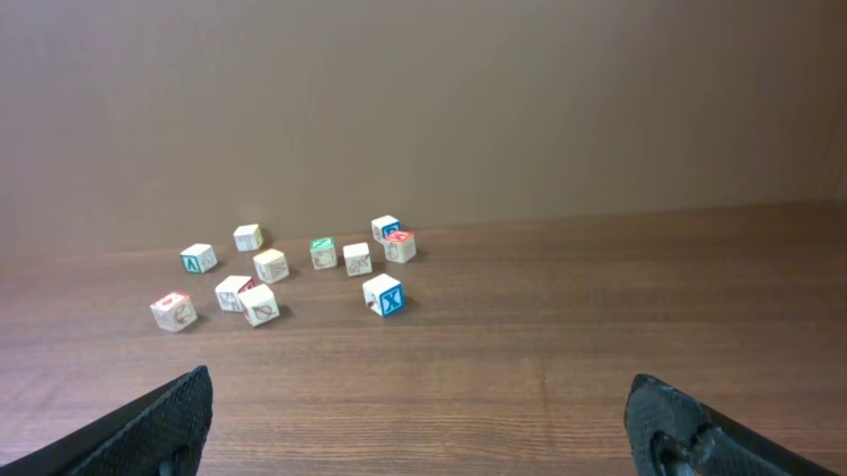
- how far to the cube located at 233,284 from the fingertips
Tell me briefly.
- My estimate: 44.6 cm.
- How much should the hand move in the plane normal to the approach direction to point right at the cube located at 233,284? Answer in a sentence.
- To center the cube located at 233,284 on the tool axis, the gripper moves 21.4 cm to the left and 18.1 cm down.
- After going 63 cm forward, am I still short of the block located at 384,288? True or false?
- false
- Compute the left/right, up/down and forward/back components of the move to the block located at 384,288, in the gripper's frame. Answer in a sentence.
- Shift 3.8 cm to the left, 16.3 cm down and 31.1 cm forward.
